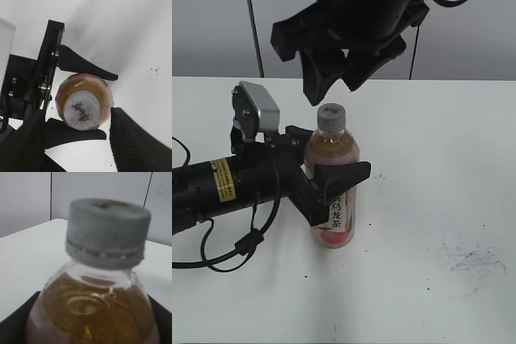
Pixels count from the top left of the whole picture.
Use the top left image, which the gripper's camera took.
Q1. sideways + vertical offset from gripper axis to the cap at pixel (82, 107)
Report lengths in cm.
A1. Right 0.3 centimetres, then up 0.0 centimetres.

